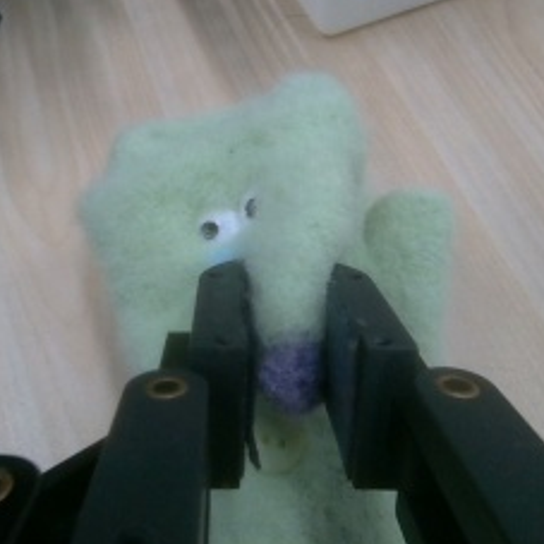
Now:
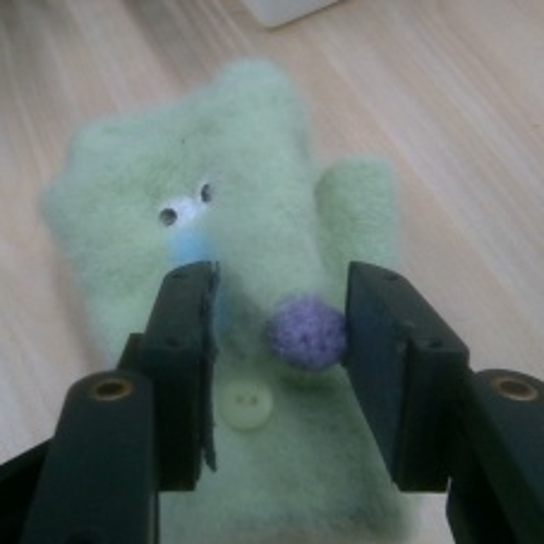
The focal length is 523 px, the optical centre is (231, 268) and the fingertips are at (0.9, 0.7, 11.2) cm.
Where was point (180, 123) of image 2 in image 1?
[231, 132]
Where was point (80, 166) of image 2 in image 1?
[122, 170]
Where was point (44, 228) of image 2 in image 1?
[79, 231]
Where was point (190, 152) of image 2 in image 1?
[237, 163]
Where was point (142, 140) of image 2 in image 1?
[189, 147]
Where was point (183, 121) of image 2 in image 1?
[233, 130]
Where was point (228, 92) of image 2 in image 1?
[285, 105]
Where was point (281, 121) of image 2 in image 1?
[338, 141]
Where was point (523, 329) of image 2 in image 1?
out of view
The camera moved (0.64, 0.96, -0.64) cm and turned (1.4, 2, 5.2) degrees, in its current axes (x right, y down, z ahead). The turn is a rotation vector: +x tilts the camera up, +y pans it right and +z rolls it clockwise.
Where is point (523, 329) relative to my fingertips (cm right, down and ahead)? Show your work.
In image 1: out of view, so can't triangulate
Estimated depth ~ 14.7 cm
Right of the camera = (x - centre x) * depth / focal length = (523 - 231) * 14.7 / 523 = 8.2 cm
Down from the camera = (y - centre y) * depth / focal length = (329 - 268) * 14.7 / 523 = 1.7 cm
From the fingertips = (right, down, depth) - fingertips = (8.2, 1.7, 14.7) - (0.9, 0.7, 11.2) = (7.3, 1.0, 3.5) cm
Between the fingers? no
